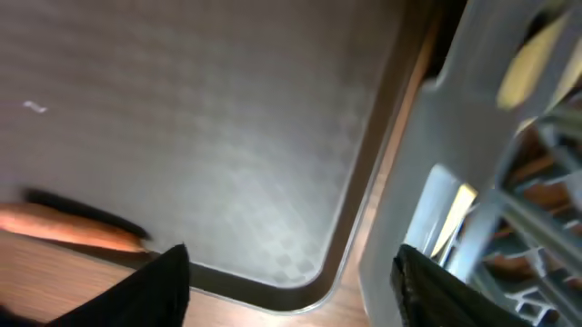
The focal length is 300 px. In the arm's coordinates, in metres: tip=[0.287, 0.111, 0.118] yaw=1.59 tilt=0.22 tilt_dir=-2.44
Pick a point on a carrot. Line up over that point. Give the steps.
Carrot: at (68, 227)
Spot straight below the gripper: (312, 167)
Gap right in the picture ≈ -0.198 m
Gap up in the picture ≈ -0.056 m
Picture right, in the arm's axes = (cos(yaw), sin(yaw)) = (cos(1.59), sin(1.59)) = (-0.019, 1.000)
Picture up, in the arm's axes = (-sin(yaw), cos(yaw)) = (-1.000, -0.019)
Move = gap right · picture right + gap up · picture up = -0.198 · (-0.019, 1.000) + (-0.056) · (-1.000, -0.019) = (0.060, -0.197) m
Target = tip + move = (0.287, 0.111) + (0.060, -0.197) = (0.347, -0.086) m
Distance to move = √(0.060² + (-0.197)²) = 0.206 m
Lined up before the move (within 0.02 m)? 0.206 ≥ 0.02, so no
